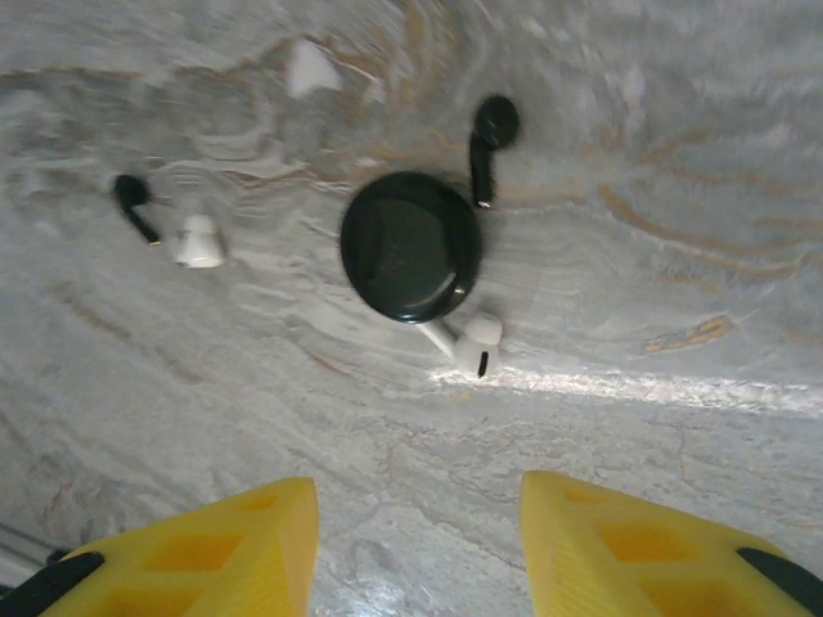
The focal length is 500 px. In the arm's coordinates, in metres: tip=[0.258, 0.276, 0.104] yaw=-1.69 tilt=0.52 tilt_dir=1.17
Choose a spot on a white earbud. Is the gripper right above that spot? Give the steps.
White earbud: pixel (473, 345)
Spot straight below the gripper: (544, 342)
Error right in the image ~ -0.020 m
Error up in the image ~ 0.000 m
Image right, in the arm's axes = (cos(yaw), sin(yaw)) = (cos(-1.69), sin(-1.69)) = (-0.119, -0.993)
Image up, in the arm's axes = (-sin(yaw), cos(yaw)) = (0.993, -0.119)
Move = error right * image right + error up * image up = -0.020 * (-0.119, -0.993) + 0.000 * (0.993, -0.119) = (0.002, 0.020) m
New position = tip + move = (0.258, 0.276) + (0.002, 0.020) = (0.260, 0.296) m
Distance to move = sqrt(0.002**2 + 0.020**2) = 0.02010 m
Lined up (within 0.02 m)? 0.02010 >= 0.02, so no
